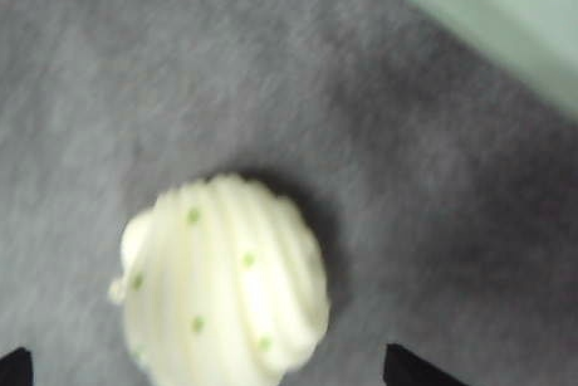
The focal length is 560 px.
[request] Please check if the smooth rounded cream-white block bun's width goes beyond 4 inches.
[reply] no
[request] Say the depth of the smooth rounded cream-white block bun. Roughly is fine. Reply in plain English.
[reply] 5 inches or so.
